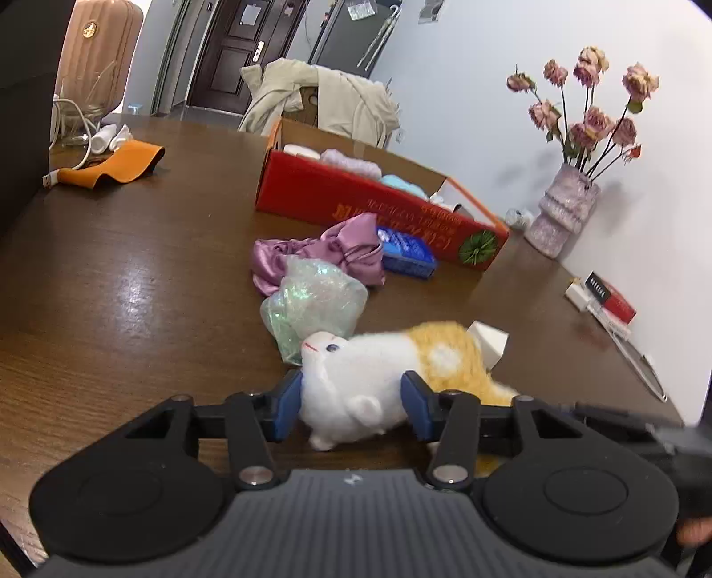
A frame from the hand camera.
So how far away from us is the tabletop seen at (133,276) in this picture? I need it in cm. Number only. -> 20.1
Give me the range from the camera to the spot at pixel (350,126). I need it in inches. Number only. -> 42.4
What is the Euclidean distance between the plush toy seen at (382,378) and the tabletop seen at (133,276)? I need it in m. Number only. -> 0.188
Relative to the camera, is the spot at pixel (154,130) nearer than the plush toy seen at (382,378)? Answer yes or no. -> no
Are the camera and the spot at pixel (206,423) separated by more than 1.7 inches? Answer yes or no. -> yes
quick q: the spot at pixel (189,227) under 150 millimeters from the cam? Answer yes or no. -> no
